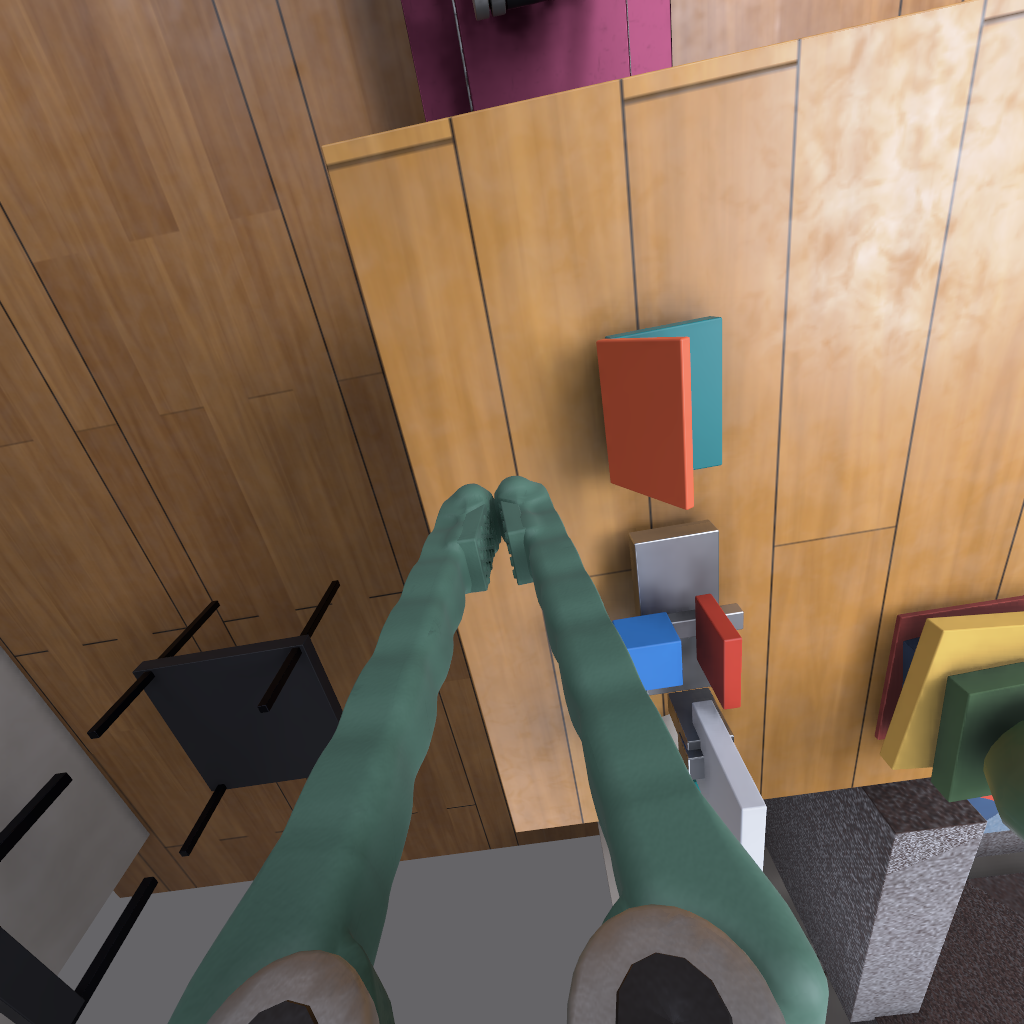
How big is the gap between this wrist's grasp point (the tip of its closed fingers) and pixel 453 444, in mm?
342

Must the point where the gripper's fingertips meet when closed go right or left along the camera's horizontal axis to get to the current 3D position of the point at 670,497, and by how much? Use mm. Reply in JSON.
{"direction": "right", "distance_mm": 143}

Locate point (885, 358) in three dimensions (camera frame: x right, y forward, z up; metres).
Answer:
(0.371, 0.474, 0.152)

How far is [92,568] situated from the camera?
5.478ft

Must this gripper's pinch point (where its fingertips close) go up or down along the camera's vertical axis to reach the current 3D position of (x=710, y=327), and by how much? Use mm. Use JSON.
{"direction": "up", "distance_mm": 164}

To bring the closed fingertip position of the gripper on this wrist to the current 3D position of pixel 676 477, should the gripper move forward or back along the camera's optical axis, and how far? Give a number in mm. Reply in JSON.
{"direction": "forward", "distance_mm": 228}

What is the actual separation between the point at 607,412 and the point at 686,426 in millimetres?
93

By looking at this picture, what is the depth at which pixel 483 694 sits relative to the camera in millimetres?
648

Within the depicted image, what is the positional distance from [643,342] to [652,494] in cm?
13.3

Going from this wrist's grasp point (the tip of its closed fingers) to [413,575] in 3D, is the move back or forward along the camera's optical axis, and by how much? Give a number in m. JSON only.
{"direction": "back", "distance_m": 0.049}

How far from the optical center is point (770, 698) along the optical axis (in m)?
0.660

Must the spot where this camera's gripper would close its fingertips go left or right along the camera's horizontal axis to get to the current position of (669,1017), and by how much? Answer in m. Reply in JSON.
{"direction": "right", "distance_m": 0.018}

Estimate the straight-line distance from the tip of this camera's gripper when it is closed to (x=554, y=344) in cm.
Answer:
33.6

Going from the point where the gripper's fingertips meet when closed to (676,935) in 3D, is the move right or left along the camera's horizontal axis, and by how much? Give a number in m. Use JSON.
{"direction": "right", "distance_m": 0.021}

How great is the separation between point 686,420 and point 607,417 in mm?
94

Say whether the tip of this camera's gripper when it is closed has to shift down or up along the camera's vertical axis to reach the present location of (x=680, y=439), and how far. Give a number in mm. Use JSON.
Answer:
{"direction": "up", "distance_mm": 59}

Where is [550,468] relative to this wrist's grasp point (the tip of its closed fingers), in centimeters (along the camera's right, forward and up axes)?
(4.7, 34.3, 4.8)

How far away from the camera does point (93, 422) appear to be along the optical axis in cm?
146.0

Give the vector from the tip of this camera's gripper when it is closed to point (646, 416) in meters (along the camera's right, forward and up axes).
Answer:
(0.120, 0.233, 0.082)

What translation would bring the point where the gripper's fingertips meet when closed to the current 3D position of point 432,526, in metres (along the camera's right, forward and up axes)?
(-0.085, 0.369, -0.015)
